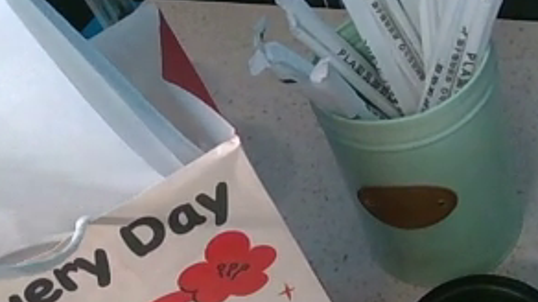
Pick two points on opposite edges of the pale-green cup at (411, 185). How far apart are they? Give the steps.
Real span ~ 9.5 cm
Edge pixels: (355, 203), (509, 155)
Apparent span = sqrt((509 - 355)**2 + (203 - 155)**2) = 161 px
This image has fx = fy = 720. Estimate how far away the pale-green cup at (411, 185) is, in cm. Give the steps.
Depth = focal length * real span / apparent span = 720 * 9.5 / 161 = 42.5 cm
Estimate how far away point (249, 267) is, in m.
0.29
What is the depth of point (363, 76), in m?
0.45
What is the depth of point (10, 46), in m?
0.22
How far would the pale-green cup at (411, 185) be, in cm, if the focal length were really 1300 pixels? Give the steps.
Depth = focal length * real span / apparent span = 1300 * 9.5 / 161 = 76.7 cm
